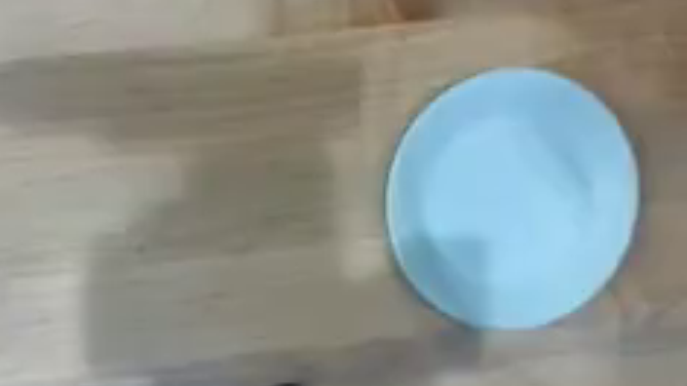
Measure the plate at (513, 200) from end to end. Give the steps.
Real size ≈ 11.5 cm
Opposite edges: (511, 68), (511, 328)
Size in pixels = 328 − 68 = 260 px
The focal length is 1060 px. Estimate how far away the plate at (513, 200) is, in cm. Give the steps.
Distance = focal length × real size ÷ size in pixels = 1060 × 11.5 ÷ 260 = 46.9 cm
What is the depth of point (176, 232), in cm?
46.6
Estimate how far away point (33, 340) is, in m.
0.47
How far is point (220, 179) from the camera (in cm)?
46.5
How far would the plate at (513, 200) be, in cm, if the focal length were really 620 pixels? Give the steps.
Distance = focal length × real size ÷ size in pixels = 620 × 11.5 ÷ 260 = 27.4 cm
